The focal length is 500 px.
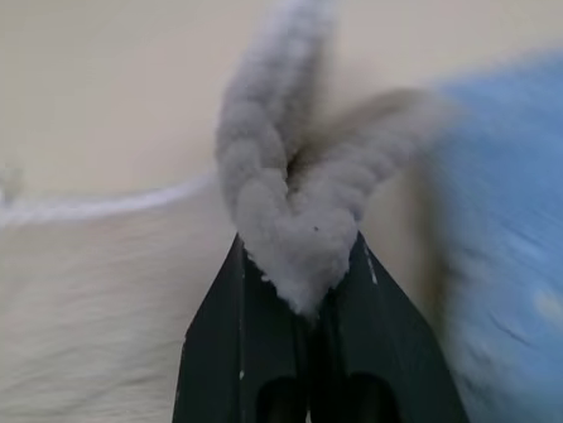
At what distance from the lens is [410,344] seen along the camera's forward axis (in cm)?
6.5

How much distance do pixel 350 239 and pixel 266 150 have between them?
24 mm

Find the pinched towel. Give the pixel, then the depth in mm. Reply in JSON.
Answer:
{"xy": [288, 201], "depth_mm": 77}

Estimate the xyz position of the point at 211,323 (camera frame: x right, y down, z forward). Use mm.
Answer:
(-9, 15, 65)

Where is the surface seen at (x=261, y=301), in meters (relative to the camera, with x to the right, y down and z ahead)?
(-0.003, 0.012, 0.065)

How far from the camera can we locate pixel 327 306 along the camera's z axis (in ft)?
0.219

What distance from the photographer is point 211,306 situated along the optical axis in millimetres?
66

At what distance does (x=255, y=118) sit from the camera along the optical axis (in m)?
0.093

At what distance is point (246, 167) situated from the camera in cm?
8.0

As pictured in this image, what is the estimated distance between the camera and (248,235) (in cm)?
7.1

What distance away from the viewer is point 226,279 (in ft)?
0.226

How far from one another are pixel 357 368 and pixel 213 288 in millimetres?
21

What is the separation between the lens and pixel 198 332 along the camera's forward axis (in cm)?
6.4
